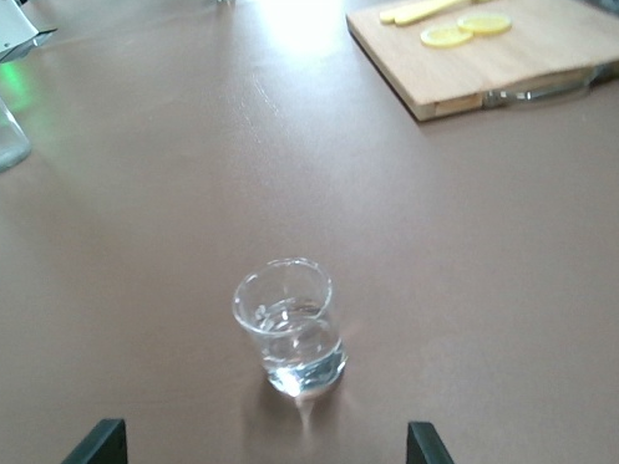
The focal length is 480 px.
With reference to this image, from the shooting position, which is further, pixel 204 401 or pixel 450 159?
pixel 450 159

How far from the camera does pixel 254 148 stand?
0.476 meters

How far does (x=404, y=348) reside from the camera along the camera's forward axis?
0.862 feet

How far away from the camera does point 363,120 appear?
1.570 ft

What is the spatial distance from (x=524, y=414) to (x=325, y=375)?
0.097 metres

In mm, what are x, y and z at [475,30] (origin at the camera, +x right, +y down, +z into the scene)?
(183, -222, 543)

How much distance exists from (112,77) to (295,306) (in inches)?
24.03

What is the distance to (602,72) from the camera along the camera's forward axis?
444mm

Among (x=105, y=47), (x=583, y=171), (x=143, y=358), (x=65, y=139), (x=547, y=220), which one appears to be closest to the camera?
(x=143, y=358)

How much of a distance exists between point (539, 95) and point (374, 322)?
11.62 inches

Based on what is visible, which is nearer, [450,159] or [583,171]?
[583,171]

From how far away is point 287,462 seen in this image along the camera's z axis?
0.224m

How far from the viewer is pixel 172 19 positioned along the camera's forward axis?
0.962 metres

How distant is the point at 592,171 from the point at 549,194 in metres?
0.042

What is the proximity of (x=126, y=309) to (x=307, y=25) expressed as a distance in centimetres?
58.0

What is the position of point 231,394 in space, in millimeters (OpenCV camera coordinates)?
(-43, 90, 260)

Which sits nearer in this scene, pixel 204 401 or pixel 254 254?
pixel 204 401

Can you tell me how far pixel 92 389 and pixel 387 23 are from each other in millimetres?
553

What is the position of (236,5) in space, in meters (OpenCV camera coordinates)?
(-0.142, -0.436, 0.947)

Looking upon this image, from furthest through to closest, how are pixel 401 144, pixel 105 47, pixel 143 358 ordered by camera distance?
pixel 105 47
pixel 401 144
pixel 143 358

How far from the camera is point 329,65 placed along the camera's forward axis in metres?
0.611

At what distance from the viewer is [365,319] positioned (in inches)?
11.21

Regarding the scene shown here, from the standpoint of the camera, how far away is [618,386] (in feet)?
0.733
